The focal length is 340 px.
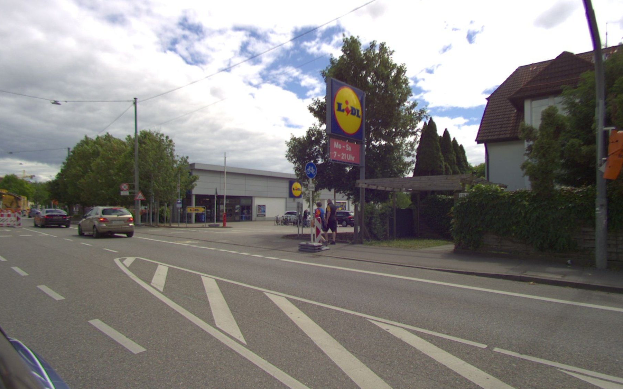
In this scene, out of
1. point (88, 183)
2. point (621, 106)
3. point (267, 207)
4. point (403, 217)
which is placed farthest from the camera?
point (267, 207)

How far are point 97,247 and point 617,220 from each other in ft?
51.8

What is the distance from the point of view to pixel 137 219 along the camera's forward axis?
57.3 feet

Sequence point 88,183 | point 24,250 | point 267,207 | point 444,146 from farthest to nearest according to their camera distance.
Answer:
point 267,207, point 88,183, point 444,146, point 24,250

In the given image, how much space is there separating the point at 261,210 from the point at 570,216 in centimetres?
4127

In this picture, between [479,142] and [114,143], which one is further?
[114,143]

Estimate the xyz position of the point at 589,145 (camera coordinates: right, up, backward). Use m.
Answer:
(7.07, 1.21, -8.69)

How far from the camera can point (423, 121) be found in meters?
19.1

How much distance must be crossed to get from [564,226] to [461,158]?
11870 mm

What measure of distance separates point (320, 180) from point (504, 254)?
11060 mm

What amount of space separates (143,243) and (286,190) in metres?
36.9

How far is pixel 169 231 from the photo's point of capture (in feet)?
71.7

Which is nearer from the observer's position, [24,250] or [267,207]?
[24,250]

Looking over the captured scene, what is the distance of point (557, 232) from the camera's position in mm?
9184

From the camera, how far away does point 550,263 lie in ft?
29.0

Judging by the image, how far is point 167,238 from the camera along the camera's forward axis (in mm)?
17341

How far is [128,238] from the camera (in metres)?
17.3

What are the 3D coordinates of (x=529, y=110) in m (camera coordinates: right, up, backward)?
(11.56, 4.30, -18.16)

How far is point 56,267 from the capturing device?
820cm

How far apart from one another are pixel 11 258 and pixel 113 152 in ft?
98.4

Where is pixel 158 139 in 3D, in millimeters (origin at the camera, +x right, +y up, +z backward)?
(-12685, 4434, -28825)

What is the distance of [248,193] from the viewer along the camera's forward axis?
4607cm

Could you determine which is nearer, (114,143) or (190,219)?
(114,143)
